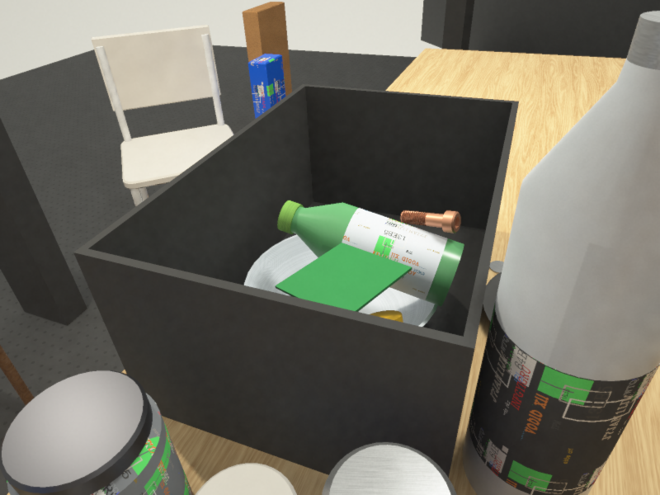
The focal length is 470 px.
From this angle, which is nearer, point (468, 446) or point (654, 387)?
point (468, 446)

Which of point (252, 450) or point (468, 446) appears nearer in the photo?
point (468, 446)

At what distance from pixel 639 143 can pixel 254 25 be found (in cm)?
258.8

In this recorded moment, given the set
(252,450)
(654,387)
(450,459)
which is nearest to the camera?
(450,459)

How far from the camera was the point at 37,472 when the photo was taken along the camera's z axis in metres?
0.237

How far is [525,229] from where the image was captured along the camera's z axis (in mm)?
227

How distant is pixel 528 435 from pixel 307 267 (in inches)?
7.76

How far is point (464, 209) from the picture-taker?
0.610 meters

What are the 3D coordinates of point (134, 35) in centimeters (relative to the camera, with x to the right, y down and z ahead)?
(-71.4, -77.5, 173.0)

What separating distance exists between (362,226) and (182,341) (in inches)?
6.97

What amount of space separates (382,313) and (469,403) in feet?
0.347

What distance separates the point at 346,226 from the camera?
0.414 meters

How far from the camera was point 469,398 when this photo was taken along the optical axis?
40.9 cm

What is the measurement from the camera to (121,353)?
37.0 cm

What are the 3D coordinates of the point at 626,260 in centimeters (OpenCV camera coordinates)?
(12.1, 0.5, 19.3)

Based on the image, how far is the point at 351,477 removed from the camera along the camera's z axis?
23.2 cm

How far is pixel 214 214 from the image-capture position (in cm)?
45.3

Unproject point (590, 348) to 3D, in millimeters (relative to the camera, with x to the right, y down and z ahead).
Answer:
(123, 48, 223)

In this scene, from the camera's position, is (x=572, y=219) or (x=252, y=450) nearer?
(x=572, y=219)

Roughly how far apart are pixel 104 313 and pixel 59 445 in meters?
0.113

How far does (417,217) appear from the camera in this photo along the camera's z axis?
0.418 meters

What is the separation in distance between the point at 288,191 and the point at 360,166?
0.105 m

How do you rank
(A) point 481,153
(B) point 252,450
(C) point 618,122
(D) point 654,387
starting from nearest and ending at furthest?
(C) point 618,122 < (B) point 252,450 < (D) point 654,387 < (A) point 481,153
